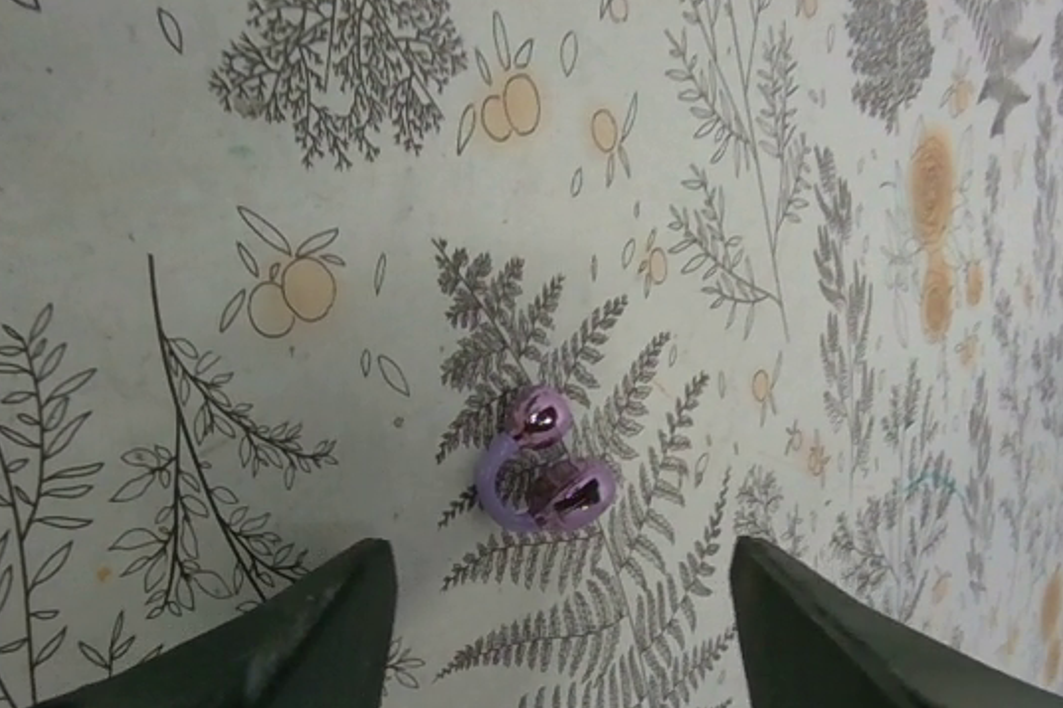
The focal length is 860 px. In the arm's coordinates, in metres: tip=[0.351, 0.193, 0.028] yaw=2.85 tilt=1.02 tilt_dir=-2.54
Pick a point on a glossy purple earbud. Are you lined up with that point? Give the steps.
Glossy purple earbud: pixel (571, 495)
Going straight down, the gripper lands at: (460, 529)
Error right in the image: about 0.018 m
Error up in the image: about 0.005 m
Image right, in the arm's axes = (cos(yaw), sin(yaw)) = (cos(2.85), sin(2.85)) = (-0.958, 0.287)
Image up, in the arm's axes = (-sin(yaw), cos(yaw)) = (-0.287, -0.958)
Move = error right * image right + error up * image up = 0.018 * (-0.958, 0.287) + 0.005 * (-0.287, -0.958) = (-0.019, 0.000) m
Target = tip + move = (0.351, 0.193) + (-0.019, 0.000) = (0.332, 0.193) m
Length of the move = sqrt((-0.019)^2 + 0.000^2) = 0.019 m
Lined up (within 0.02 m)? 0.019 < 0.02, so yes
